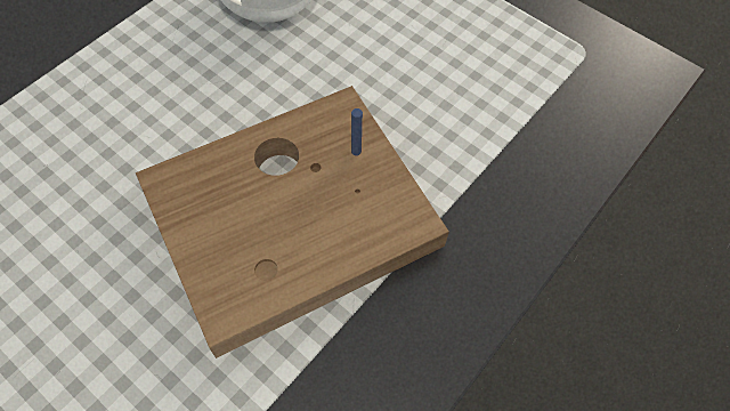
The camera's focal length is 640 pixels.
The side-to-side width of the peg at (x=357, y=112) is 0.3 inches.
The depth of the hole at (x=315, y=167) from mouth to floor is 0.2 inches.
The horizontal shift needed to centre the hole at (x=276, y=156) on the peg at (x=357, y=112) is 2.5 inches.
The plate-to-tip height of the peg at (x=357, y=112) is 2.0 inches.
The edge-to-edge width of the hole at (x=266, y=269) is 0.7 inches.
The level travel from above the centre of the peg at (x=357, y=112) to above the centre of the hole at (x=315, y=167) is 1.4 inches.
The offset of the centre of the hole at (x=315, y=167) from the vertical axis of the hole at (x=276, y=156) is 1.3 inches.
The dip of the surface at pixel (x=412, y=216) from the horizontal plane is 0°.
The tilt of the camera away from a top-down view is 29°.
